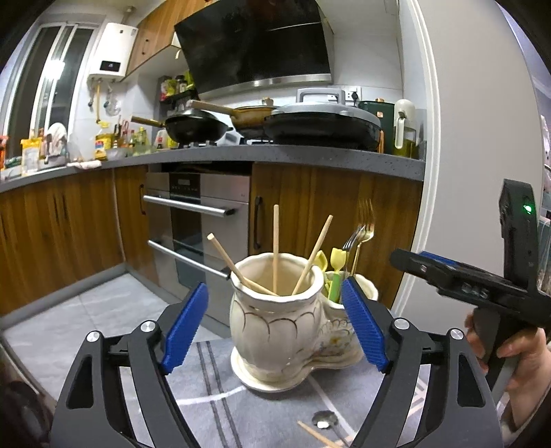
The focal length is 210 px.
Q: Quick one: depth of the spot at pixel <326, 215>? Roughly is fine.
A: approximately 506mm
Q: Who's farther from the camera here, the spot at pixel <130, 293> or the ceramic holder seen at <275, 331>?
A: the spot at pixel <130, 293>
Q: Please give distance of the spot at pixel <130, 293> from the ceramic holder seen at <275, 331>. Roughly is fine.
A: approximately 1301mm
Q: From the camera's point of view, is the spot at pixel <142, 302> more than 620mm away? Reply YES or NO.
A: YES
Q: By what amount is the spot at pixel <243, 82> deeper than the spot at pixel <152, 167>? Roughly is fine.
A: approximately 203mm
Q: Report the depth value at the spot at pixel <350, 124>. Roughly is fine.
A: approximately 414mm
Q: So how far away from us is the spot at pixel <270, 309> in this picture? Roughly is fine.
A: approximately 159mm
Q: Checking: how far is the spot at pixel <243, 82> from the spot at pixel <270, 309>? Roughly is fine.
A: approximately 1271mm
